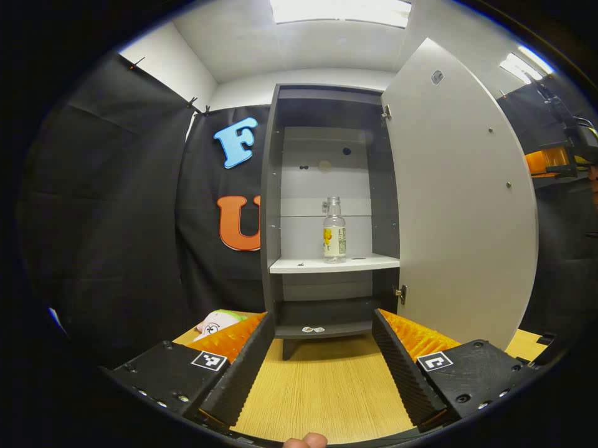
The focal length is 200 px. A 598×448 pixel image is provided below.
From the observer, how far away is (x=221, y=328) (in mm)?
510

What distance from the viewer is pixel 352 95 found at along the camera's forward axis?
1.615ft

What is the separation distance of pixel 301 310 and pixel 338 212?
362 millimetres

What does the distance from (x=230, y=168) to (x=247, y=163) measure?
9.6 cm

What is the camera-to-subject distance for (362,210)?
71.0cm

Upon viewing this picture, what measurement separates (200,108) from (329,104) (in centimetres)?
102.0

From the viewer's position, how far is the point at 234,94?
1.361 meters

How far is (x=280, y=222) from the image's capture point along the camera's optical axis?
69.1cm

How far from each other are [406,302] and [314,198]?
49.8 cm

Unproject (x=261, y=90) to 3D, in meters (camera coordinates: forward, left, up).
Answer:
(1.363, 0.390, 1.318)

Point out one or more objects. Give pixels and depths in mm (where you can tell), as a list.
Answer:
- cabinet door (462, 205): 228 mm
- clear bottle (334, 230)
- pink plush toy (216, 322): 524 mm
- wooden table (325, 398)
- grey cabinet (272, 186)
- white shelf (306, 265): 485 mm

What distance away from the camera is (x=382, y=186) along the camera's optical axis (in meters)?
0.576

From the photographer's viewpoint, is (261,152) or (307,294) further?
(261,152)

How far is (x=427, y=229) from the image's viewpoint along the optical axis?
330mm

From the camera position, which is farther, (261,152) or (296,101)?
(261,152)

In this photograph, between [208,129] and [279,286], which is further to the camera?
[208,129]

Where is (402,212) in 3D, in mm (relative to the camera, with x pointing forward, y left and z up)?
(439, -250, 33)

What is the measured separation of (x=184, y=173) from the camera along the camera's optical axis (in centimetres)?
93.0
